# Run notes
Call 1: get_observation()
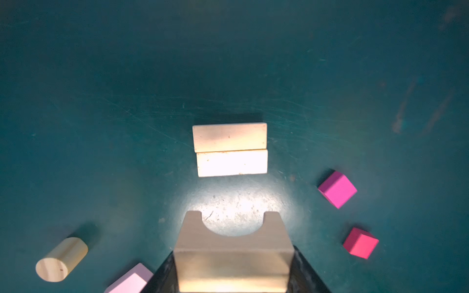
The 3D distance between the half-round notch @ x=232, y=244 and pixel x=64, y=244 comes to 22.1 cm.
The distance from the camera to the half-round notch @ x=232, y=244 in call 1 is 8.4 cm.
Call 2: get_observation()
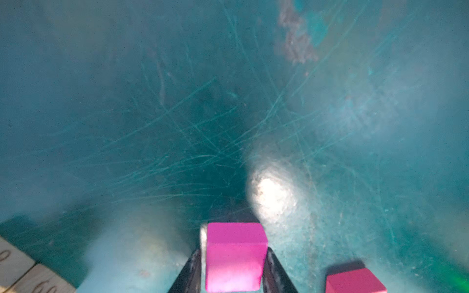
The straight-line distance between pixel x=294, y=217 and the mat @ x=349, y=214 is 3.3 cm.
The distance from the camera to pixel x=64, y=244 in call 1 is 18.5 cm.
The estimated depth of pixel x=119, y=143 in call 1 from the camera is 16.9 cm.
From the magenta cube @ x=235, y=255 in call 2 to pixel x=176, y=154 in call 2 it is 5.4 cm.
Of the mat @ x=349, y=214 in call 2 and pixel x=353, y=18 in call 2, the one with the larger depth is the mat @ x=349, y=214 in call 2.
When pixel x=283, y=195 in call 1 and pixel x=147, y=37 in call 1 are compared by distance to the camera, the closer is pixel x=147, y=37 in call 1.
